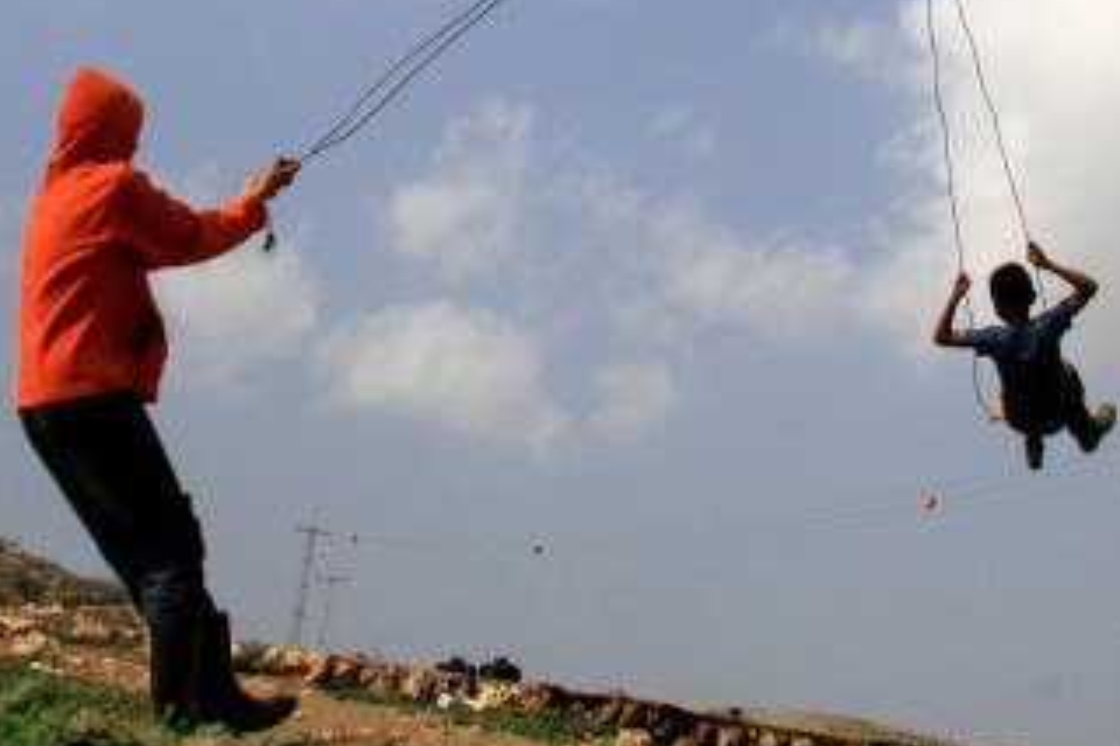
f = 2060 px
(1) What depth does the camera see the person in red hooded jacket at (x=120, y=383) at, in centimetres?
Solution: about 480.9 centimetres
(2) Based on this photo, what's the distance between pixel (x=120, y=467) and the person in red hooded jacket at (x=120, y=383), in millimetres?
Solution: about 196 millimetres
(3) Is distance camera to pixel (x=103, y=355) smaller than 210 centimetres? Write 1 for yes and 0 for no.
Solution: 0
